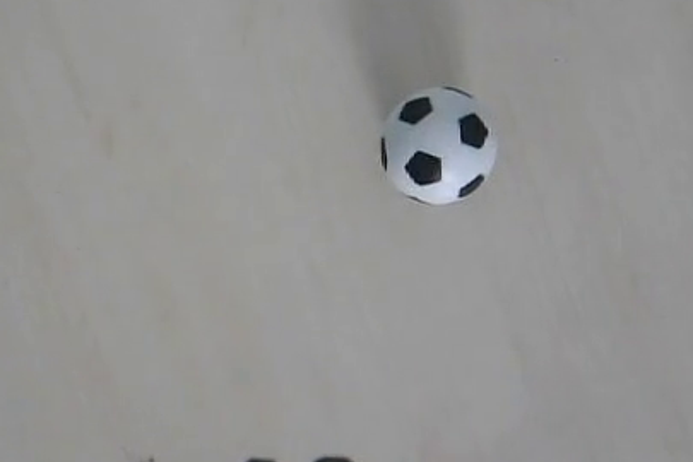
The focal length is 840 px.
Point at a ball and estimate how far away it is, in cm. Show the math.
Pixel: (438, 146)
Endpoints: (419, 93), (455, 200)
Apparent size = sqrt((455 - 419)^2 + (200 - 93)^2) = 113 px
True size ≈ 3.4 cm
Distance = focal length * true size / apparent size = 840 * 3.4 / 113 = 25.3 cm
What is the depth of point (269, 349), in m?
0.286
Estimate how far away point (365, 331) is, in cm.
28.3
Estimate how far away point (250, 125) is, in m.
0.285
